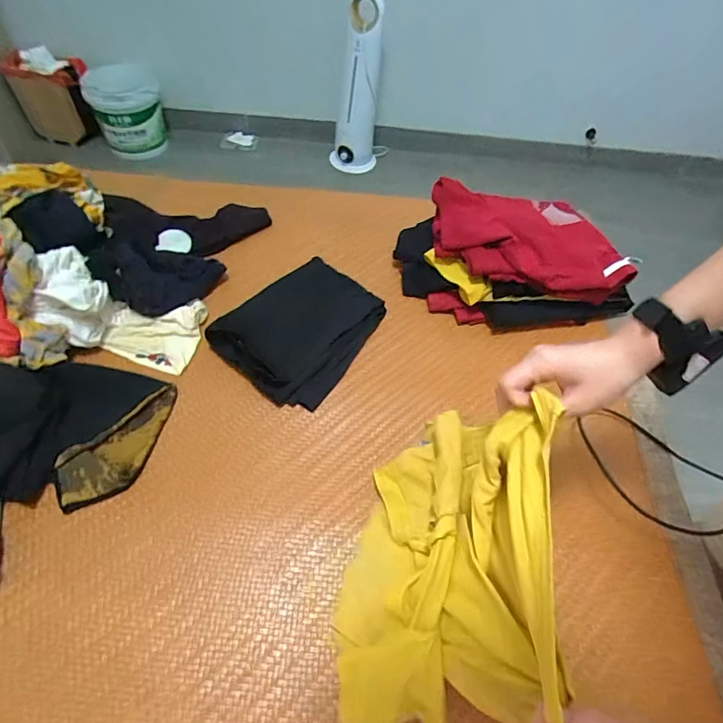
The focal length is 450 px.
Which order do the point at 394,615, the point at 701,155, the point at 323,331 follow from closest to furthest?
the point at 394,615 → the point at 323,331 → the point at 701,155

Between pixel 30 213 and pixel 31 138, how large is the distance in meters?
1.459

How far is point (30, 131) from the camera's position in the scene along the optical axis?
1.652m

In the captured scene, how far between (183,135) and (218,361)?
1.521m

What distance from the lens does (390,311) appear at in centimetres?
73.4

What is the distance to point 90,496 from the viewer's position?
21.18 inches

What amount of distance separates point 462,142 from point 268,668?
6.802 ft

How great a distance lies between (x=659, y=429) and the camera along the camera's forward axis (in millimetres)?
635

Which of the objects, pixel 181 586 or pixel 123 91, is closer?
pixel 181 586

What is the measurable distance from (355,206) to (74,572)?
0.743 meters

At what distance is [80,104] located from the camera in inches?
63.26

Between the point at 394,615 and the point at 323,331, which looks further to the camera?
the point at 323,331

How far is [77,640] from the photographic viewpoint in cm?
46.9

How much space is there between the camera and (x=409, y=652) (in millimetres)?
418

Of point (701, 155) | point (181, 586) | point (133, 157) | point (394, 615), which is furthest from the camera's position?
point (701, 155)

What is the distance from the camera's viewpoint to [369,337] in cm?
70.2

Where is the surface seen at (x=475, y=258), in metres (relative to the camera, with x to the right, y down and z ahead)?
(0.176, -0.160, 0.690)

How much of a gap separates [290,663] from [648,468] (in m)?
0.520

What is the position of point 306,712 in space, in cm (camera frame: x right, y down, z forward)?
(-5.6, 35.3, 44.9)

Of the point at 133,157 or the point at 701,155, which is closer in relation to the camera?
the point at 133,157

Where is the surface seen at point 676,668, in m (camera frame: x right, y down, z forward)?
(0.334, 0.325, 0.473)

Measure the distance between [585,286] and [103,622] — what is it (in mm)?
767

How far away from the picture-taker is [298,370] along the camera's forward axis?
632 millimetres
